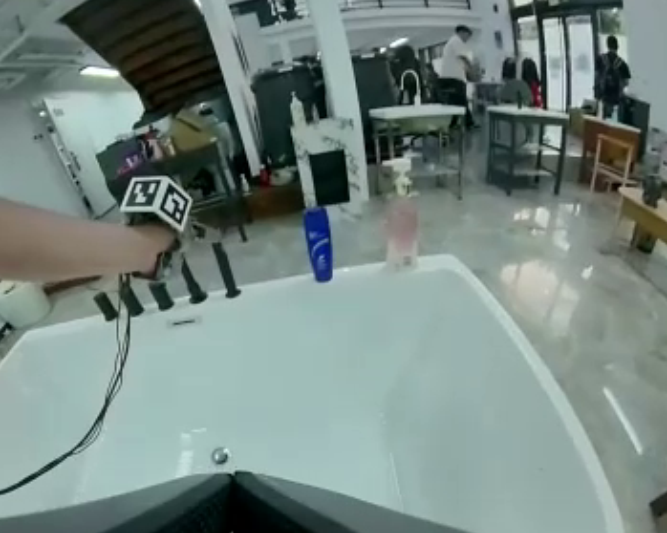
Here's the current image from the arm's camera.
the surface at (385, 172) distance from lens - 305 centimeters.
the surface at (320, 138) distance from lens - 225 centimeters.
distance camera to the surface at (299, 245) - 231 centimeters.
